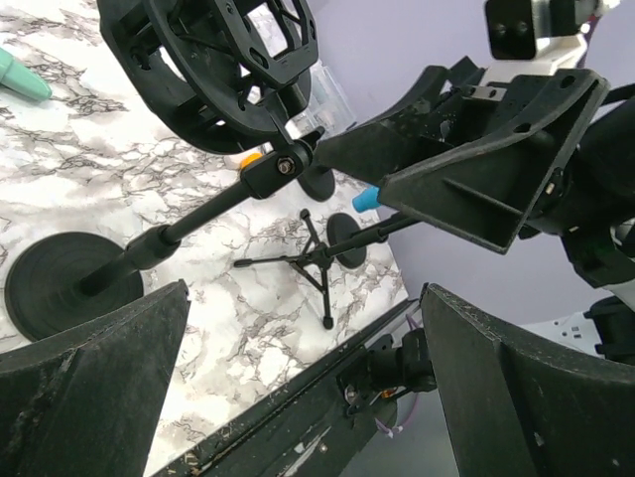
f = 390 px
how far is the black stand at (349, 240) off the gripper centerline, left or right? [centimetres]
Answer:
4.7 cm right to line up with the black stand at (349, 240).
